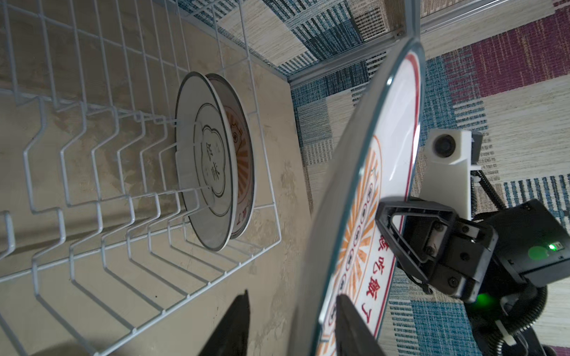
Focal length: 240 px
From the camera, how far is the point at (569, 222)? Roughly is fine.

503 millimetres.

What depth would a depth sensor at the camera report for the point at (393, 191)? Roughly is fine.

198 millimetres.

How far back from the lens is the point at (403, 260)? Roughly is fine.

206 millimetres.

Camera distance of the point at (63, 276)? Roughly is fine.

249 millimetres.

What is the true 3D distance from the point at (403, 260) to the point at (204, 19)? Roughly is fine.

541 millimetres.

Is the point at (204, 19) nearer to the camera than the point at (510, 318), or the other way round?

The point at (510, 318).

